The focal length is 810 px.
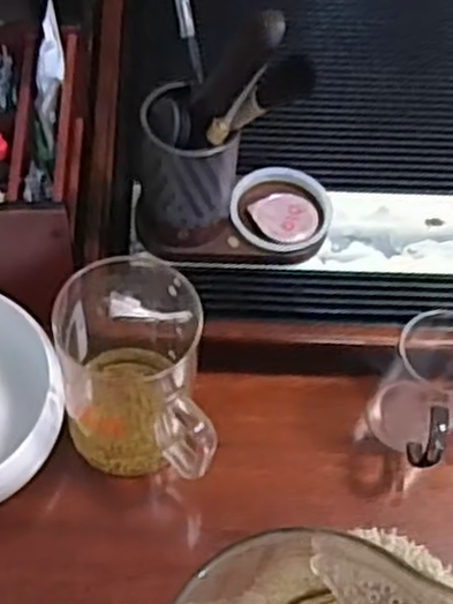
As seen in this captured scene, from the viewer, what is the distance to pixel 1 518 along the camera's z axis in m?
0.593

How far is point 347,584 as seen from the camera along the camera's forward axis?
21.8cm

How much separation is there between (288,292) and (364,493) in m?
0.182

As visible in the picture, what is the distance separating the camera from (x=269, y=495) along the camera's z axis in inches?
24.71

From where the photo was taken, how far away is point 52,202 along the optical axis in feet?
2.005

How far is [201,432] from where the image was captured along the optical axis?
1.751 ft

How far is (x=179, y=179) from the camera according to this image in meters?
0.641

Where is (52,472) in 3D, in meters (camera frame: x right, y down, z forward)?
(-0.139, 0.135, 0.624)

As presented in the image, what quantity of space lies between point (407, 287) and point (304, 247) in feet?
0.311

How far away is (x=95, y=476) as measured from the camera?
62.7cm

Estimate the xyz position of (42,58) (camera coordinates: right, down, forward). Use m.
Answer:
(-0.145, -0.184, 0.669)

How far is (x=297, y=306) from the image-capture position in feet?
2.296

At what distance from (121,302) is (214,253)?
9.2 cm

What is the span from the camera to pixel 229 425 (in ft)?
2.202

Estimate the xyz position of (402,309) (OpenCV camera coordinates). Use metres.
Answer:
(0.146, 0.010, 0.709)

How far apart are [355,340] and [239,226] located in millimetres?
141
